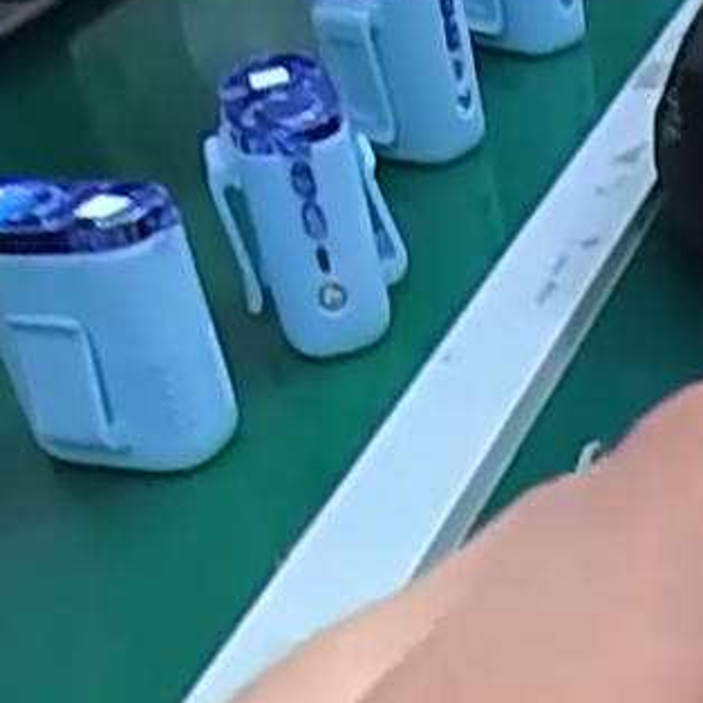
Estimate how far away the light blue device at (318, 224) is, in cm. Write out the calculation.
Edge pixels: (253, 59), (349, 355)
Actual size: about 10.7 cm
Apparent size = sqrt((349 - 253)^2 + (355 - 59)^2) = 311 px
Focal length: about 1530 px
Depth = focal length * actual size / apparent size = 1530 * 10.7 / 311 = 52.6 cm
